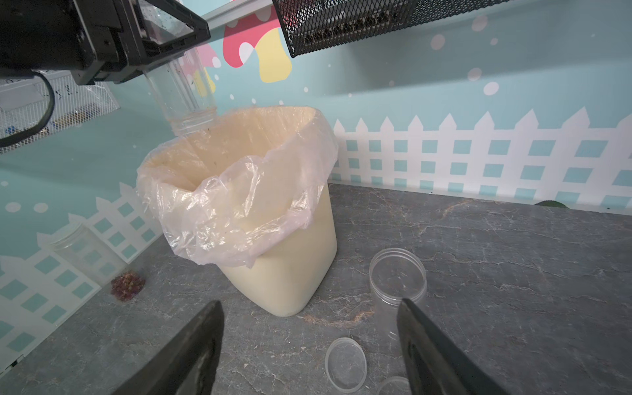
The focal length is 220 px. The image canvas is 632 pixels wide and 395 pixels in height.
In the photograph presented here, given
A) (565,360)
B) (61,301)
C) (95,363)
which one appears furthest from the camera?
(61,301)

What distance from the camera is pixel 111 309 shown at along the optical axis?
0.48 metres

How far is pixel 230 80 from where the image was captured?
64.9 centimetres

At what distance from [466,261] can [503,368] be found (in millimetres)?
143

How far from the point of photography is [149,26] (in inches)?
7.38

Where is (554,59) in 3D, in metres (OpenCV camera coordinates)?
(0.382, -0.192, 0.345)

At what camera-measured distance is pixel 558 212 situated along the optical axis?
15.93 inches

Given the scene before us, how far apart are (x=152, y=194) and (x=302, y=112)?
0.22 metres

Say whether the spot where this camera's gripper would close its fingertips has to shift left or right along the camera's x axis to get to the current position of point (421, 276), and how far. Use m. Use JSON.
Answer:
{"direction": "right", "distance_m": 0.127}

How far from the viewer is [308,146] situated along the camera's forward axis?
9.81 inches

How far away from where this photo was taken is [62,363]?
0.41 metres

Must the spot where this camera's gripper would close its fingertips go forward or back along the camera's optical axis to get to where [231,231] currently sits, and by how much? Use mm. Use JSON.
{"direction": "forward", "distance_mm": 93}

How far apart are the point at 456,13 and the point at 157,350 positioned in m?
0.62

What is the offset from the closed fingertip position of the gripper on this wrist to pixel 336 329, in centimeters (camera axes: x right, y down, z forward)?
(3.8, 14.7, 24.5)

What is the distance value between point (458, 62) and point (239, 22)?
1.611 ft

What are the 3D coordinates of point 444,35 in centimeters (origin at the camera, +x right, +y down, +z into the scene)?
(23.5, -25.6, 38.8)

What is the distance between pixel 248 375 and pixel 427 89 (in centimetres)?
56.2

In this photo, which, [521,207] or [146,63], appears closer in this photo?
[146,63]

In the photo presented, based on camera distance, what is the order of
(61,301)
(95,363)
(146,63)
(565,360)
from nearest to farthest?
(146,63) → (565,360) → (95,363) → (61,301)

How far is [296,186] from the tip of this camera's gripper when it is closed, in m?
0.15

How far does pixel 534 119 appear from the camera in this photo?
1.300ft

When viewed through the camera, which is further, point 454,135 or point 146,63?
point 454,135

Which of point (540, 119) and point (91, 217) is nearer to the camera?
point (540, 119)

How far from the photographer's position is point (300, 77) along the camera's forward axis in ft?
1.81

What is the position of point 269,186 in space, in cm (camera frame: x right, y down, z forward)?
(-3.9, -0.5, 21.0)

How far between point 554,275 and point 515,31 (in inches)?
13.91

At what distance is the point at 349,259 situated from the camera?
1.410 feet
